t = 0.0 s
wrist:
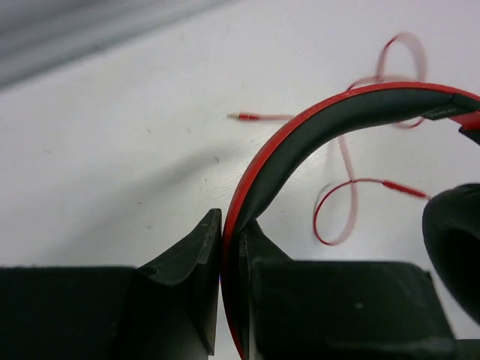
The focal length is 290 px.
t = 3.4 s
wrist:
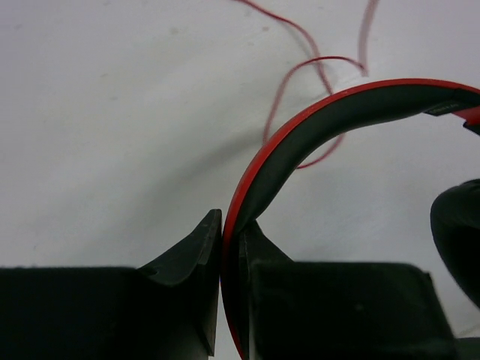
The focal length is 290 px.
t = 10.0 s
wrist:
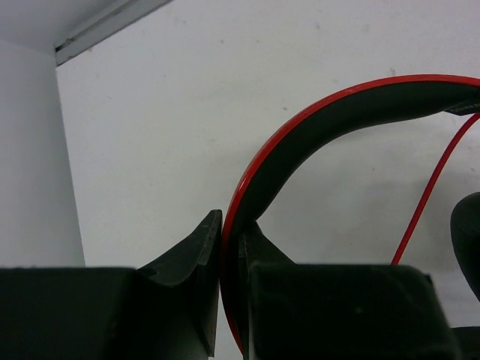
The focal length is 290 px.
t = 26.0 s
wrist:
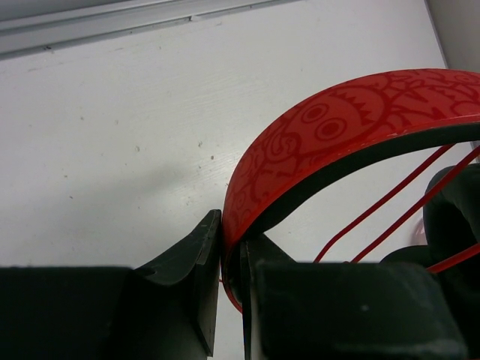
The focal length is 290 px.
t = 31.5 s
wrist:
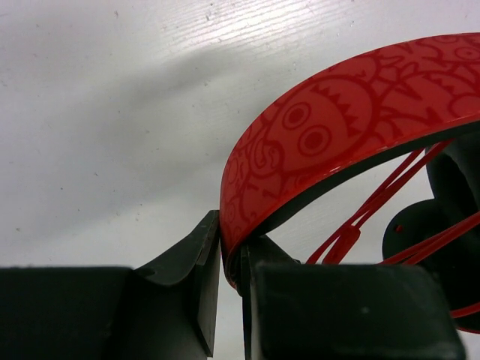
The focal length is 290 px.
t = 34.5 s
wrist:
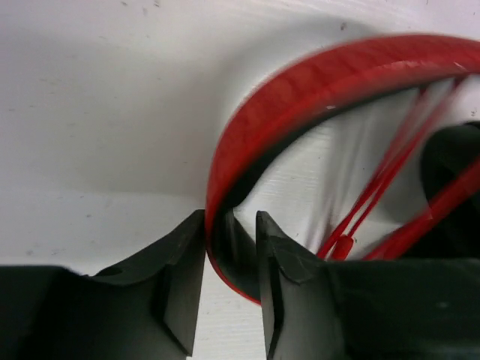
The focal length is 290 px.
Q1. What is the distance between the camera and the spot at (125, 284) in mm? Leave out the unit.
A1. 53

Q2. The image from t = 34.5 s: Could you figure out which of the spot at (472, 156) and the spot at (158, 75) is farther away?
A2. spot at (472, 156)

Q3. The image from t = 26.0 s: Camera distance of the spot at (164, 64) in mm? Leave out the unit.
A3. 427

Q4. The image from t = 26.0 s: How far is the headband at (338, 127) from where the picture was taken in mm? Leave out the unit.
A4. 88

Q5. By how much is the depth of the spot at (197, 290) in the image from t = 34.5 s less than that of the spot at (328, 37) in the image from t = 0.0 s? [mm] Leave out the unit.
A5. 257

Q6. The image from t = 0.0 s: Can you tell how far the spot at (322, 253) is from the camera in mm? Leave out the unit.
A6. 370

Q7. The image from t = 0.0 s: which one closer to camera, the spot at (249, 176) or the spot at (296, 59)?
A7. spot at (249, 176)

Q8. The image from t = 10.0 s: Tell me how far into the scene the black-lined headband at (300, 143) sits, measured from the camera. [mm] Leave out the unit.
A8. 117

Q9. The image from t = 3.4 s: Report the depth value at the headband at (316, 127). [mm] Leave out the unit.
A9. 119

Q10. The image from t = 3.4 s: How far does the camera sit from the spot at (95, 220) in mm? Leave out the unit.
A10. 371

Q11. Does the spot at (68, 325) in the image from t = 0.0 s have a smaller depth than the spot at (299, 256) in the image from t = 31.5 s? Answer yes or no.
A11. yes

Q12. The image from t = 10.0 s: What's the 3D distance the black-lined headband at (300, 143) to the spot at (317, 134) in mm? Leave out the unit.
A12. 8

